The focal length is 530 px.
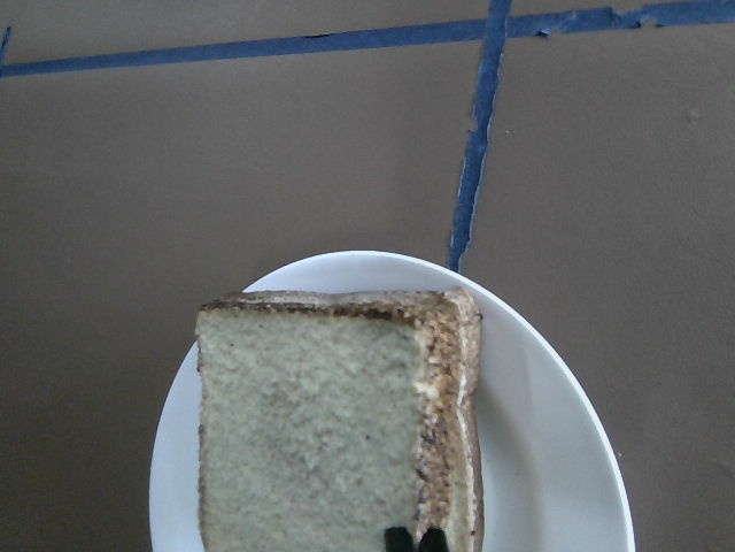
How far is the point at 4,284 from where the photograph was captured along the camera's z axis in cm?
37.4

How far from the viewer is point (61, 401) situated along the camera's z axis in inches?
12.97

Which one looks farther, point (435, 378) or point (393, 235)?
point (393, 235)

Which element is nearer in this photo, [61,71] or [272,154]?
[272,154]

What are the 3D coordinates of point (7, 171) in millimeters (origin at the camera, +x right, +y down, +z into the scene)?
(-268, -76, 392)

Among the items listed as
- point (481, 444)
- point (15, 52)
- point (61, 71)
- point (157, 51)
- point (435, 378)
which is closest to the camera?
point (435, 378)

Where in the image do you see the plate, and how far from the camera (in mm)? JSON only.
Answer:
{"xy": [540, 438], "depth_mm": 184}

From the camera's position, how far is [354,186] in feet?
0.84

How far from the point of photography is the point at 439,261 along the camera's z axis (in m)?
0.23

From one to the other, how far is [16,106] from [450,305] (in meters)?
0.39

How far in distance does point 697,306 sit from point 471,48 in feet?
0.47

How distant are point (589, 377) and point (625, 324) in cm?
2.4

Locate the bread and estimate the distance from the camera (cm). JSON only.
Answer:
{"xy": [311, 426], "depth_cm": 16.1}

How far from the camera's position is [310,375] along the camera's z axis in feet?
0.53

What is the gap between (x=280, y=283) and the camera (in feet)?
0.75

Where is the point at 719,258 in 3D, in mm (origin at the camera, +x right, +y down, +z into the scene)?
(124, -6, 187)

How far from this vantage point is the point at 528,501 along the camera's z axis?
18.9cm

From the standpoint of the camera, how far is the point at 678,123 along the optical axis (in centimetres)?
19.9

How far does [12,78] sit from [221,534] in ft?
1.33
